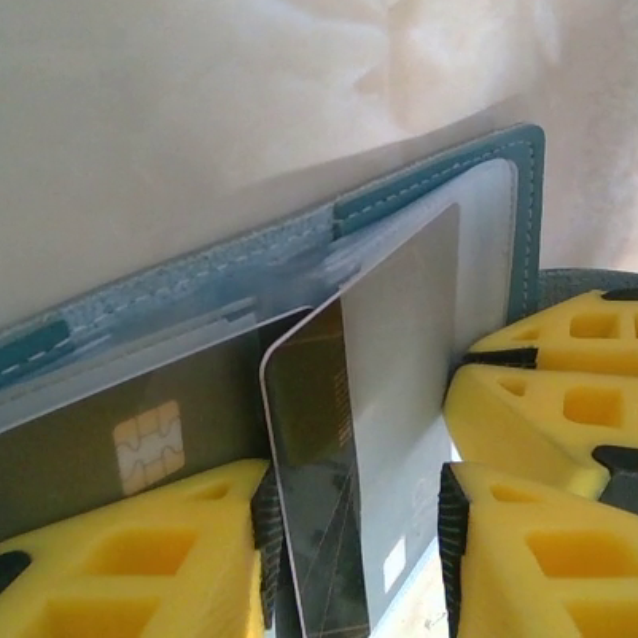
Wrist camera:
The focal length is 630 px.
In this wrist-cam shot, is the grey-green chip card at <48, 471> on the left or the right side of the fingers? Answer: Left.
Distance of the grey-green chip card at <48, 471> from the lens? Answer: 70 millimetres.
